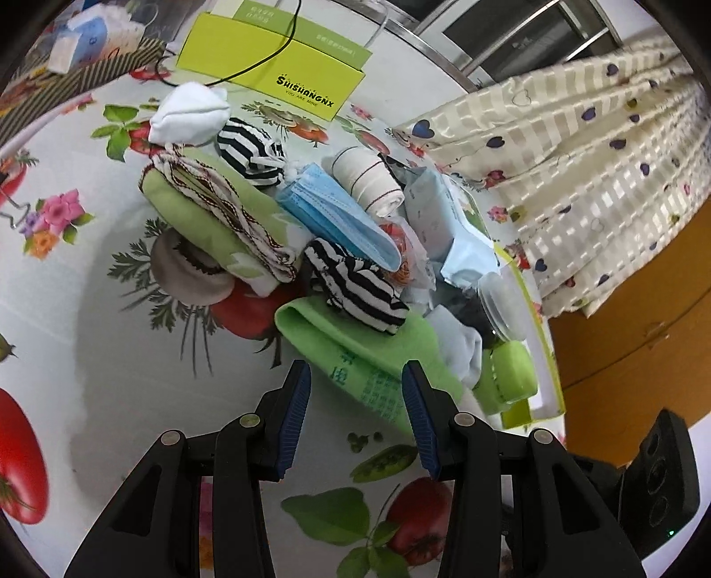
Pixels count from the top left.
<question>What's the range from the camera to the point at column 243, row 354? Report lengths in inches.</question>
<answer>Maybe 5 in.</answer>
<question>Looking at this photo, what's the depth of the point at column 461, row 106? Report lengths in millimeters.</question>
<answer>Looks like 453 mm.</answer>
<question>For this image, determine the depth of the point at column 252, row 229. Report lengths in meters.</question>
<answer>The point at column 252, row 229 sits about 0.13 m away.</answer>
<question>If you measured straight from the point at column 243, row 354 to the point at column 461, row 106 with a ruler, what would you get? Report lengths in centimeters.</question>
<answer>Best guess: 62 cm.</answer>
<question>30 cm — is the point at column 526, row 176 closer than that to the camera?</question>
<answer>no</answer>
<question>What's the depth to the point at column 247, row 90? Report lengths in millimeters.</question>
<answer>It's roughly 275 mm from the lens.</answer>
